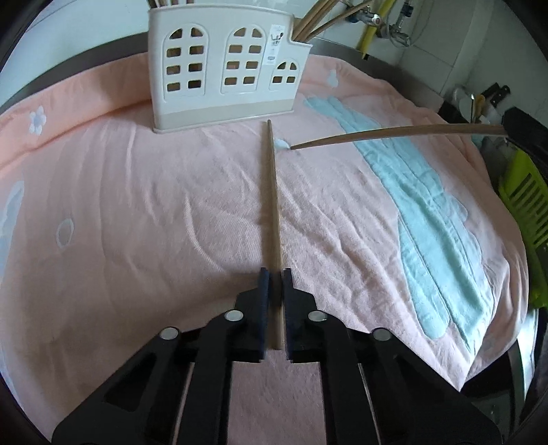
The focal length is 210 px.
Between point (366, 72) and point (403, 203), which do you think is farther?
point (366, 72)

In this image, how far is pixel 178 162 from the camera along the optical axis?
0.564 ft

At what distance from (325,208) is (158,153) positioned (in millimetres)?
165

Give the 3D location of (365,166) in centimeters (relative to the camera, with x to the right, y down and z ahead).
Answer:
(10.6, -6.5, 22.8)

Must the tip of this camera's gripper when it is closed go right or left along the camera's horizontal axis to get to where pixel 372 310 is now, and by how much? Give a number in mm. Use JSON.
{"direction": "right", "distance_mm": 67}

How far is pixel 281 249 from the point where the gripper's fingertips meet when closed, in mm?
19

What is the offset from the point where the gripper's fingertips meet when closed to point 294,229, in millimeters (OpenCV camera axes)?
(14, -29, 22)

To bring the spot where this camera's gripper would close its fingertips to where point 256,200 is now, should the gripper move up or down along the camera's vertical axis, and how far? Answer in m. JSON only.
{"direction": "up", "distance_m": 0.051}

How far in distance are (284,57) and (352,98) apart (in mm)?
258

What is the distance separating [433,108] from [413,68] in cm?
14.6

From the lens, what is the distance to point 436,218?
20.0 centimetres

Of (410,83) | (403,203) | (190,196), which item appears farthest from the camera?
(410,83)

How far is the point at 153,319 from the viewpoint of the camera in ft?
0.316

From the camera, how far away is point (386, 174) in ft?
0.750

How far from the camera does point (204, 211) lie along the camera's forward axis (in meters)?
0.147

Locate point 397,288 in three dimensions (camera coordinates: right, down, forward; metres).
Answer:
(0.095, 0.053, 0.140)

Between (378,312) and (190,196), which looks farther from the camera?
(190,196)

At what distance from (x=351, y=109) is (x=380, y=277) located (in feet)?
1.120

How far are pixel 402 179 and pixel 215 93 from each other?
246mm

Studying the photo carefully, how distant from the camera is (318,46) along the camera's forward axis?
0.302m

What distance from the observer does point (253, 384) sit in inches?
3.48

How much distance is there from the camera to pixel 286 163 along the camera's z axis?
197 mm

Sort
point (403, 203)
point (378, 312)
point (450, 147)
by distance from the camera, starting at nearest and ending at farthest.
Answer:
point (378, 312) → point (403, 203) → point (450, 147)

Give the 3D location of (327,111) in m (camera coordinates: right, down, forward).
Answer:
(0.086, -0.183, 0.310)

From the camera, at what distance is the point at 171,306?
4.08 inches

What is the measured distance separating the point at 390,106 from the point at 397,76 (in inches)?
7.38

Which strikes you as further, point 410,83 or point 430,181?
point 410,83
